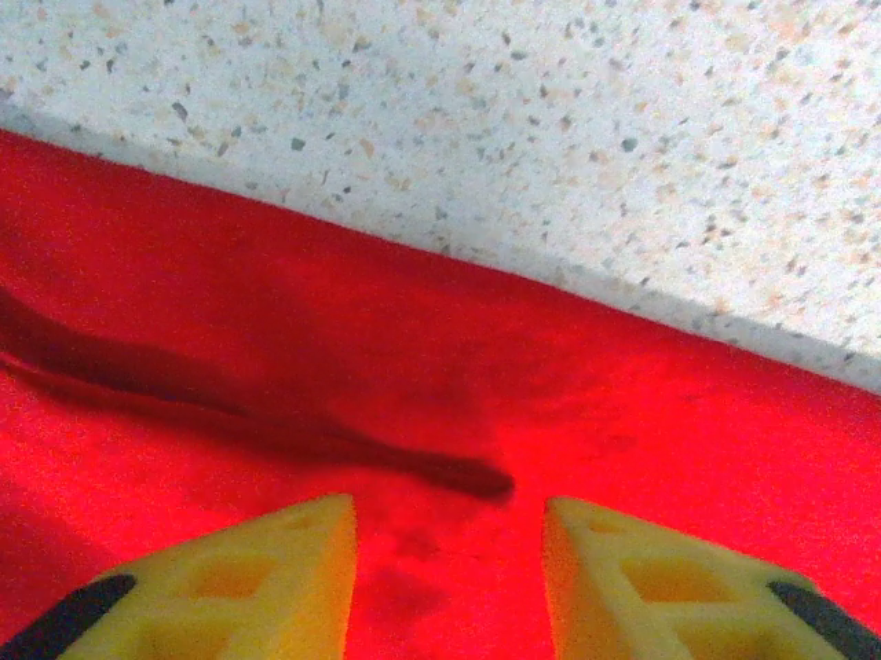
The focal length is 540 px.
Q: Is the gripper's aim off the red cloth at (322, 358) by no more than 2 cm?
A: No.
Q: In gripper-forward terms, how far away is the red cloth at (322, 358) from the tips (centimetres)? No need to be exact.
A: ~3 cm.
